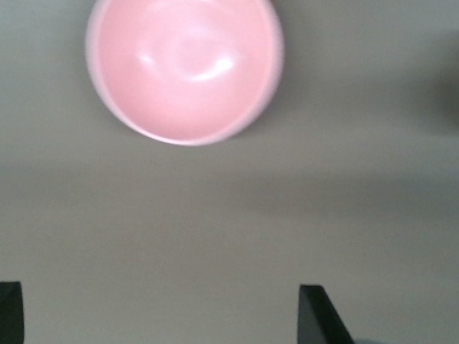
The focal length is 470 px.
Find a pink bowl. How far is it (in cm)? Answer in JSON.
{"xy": [184, 36], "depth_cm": 37.5}
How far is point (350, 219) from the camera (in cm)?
40.4
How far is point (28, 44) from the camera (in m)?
0.398
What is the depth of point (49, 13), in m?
0.390
